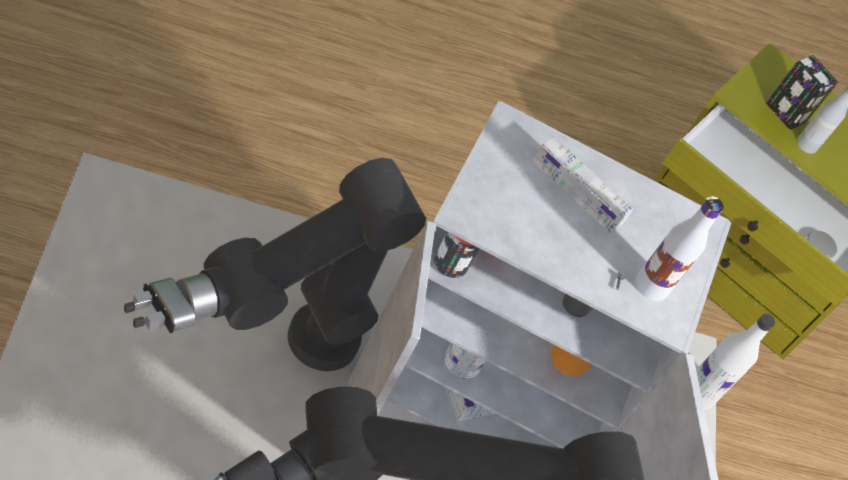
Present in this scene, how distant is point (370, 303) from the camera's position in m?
2.460

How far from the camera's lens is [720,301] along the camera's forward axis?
382.7cm

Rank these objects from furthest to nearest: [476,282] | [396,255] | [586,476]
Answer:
[396,255]
[476,282]
[586,476]

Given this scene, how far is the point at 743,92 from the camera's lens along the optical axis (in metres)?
3.499

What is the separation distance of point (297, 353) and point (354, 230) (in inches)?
16.85

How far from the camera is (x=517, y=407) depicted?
2.467 metres

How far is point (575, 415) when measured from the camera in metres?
2.494

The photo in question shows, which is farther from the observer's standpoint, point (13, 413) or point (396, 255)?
point (396, 255)

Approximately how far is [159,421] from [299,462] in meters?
0.564

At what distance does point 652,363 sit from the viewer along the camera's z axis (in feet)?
7.453

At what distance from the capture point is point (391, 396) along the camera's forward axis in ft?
8.406

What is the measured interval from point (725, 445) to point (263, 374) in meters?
1.572

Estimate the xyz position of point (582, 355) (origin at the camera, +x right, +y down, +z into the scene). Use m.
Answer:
(0.268, 0.196, 2.239)

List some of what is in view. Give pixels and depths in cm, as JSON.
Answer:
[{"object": "box", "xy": [582, 184], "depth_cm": 221.7}]

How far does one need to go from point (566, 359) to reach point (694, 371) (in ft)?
0.911

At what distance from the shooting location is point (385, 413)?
254.8 cm

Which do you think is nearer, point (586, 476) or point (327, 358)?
point (586, 476)

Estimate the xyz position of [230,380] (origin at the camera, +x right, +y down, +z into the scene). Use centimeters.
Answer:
(-36.5, 26.5, 249.3)
